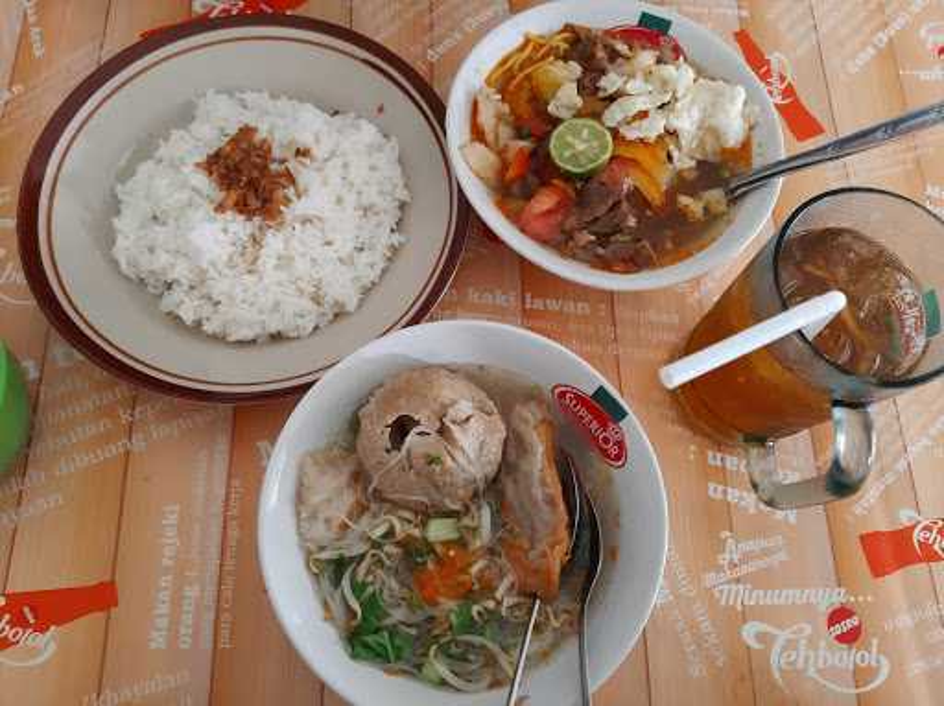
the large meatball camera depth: 0.478 metres.
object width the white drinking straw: 0.009 metres.
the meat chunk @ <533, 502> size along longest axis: 0.082 metres.
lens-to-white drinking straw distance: 0.452 metres.
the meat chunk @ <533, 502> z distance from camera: 0.481 metres.
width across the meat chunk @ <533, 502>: 0.025 metres.
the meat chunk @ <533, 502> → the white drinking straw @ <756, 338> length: 0.112 metres.
